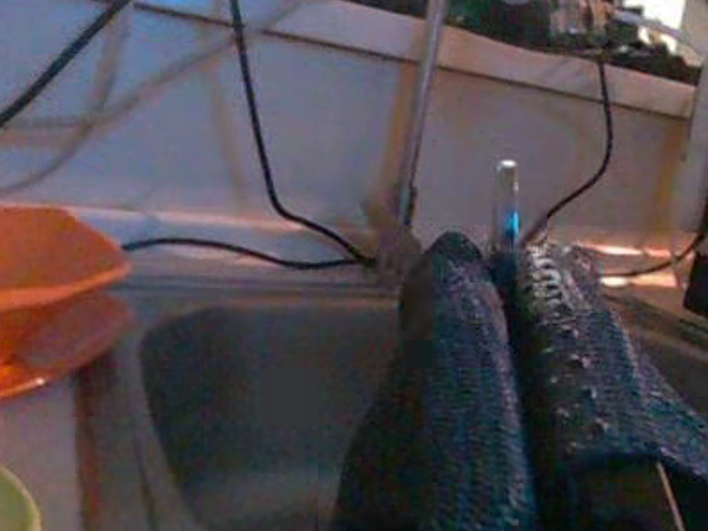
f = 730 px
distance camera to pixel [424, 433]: 6.2 cm
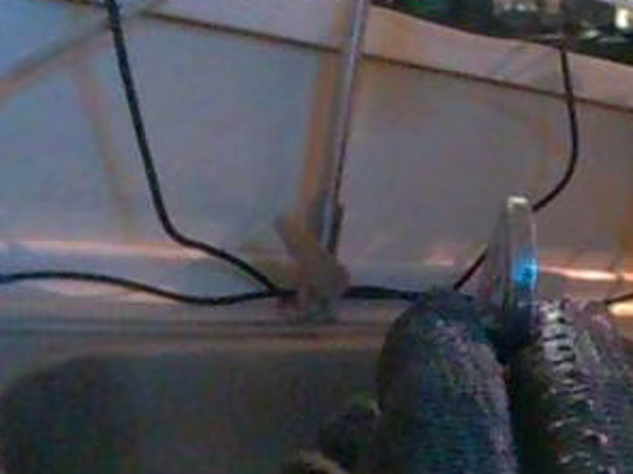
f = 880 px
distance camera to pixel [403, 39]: 64.0 cm
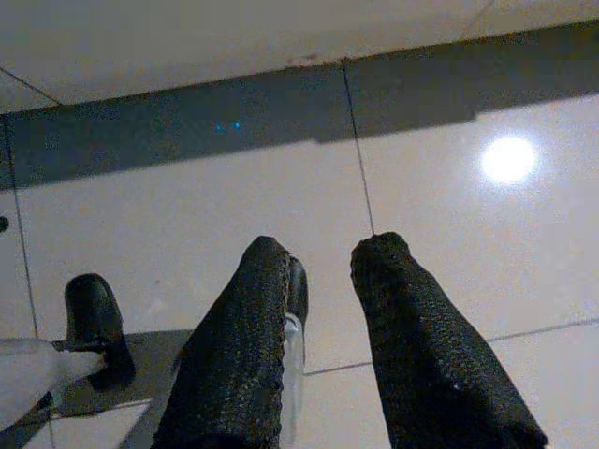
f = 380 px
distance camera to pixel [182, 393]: 5.8 cm
